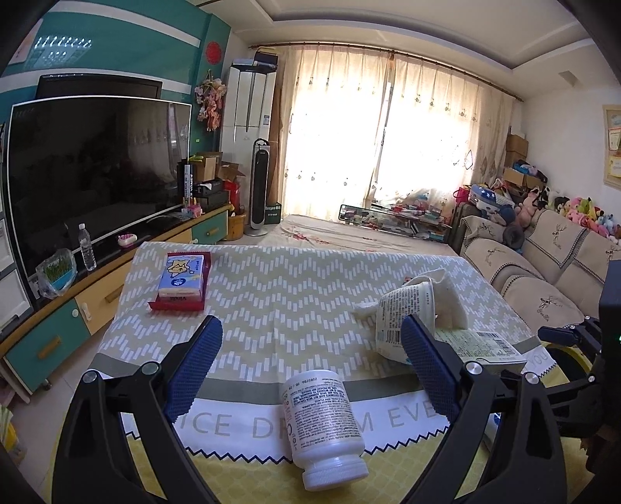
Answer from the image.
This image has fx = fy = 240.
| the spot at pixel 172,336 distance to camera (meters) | 0.2 |
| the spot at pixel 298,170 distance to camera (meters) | 2.8 |
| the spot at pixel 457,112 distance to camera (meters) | 2.1 |
